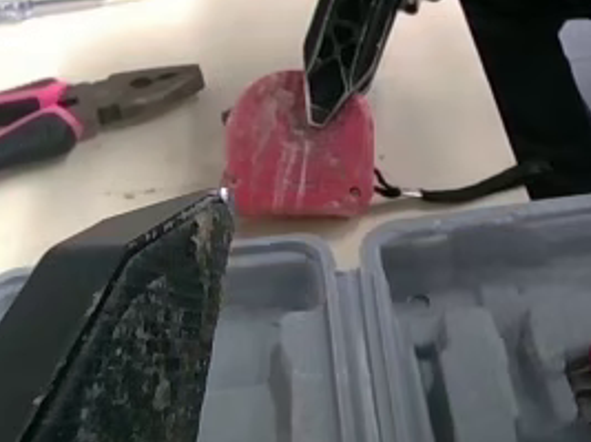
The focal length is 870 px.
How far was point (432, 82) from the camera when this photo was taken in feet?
1.220

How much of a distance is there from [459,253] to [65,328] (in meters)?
0.226

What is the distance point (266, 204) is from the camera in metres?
0.326

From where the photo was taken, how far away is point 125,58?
0.419 metres

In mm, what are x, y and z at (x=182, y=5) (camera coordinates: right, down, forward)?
(-56, -108, 447)

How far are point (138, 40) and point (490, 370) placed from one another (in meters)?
0.255

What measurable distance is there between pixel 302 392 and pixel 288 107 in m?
0.126

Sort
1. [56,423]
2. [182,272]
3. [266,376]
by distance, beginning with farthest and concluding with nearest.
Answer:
[266,376]
[182,272]
[56,423]

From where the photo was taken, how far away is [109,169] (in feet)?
1.196

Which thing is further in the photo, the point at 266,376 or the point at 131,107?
the point at 131,107

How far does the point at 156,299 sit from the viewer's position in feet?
0.272

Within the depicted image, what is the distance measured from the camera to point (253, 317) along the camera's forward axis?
0.285 m

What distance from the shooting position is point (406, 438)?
23.9 centimetres

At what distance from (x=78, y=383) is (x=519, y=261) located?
0.764ft

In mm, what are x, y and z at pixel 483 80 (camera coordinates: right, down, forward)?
(80, -60, 366)

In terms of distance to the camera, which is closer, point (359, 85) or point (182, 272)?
point (182, 272)

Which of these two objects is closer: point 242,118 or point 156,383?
point 156,383

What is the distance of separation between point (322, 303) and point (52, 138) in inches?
6.02

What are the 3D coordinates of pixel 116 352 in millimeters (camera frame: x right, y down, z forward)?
(-14, 10, 74)

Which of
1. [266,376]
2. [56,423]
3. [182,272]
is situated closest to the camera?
[56,423]

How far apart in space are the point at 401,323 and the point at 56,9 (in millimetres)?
278

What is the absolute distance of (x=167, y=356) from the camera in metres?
0.085

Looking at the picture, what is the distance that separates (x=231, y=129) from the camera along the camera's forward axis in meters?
0.345
